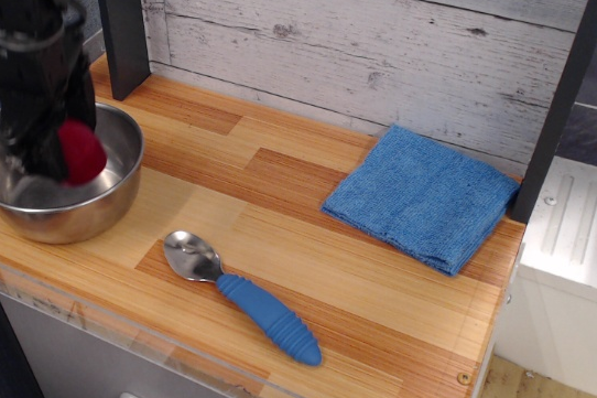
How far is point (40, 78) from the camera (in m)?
0.39
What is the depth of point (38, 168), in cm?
44.3
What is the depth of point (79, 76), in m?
0.44
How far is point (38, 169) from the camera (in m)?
0.44
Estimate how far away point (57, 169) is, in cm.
43.2
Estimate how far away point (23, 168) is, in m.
0.41
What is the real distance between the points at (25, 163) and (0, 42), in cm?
7.4
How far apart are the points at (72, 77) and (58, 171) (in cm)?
6.3
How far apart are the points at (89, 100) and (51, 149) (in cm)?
5.8
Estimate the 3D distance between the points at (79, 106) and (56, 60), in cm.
6.4
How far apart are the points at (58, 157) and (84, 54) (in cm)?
7.7
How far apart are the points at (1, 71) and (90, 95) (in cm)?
7.2
